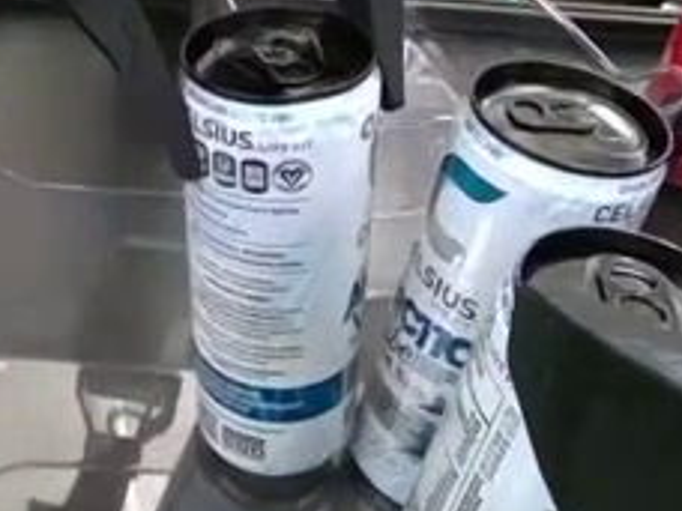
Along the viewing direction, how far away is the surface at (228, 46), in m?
about 0.263 meters
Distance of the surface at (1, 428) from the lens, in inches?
about 13.7 inches
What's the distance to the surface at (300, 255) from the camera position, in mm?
about 280 millimeters
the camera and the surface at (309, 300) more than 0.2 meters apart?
yep
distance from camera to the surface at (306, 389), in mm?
about 319 millimeters
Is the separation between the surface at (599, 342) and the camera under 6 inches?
yep
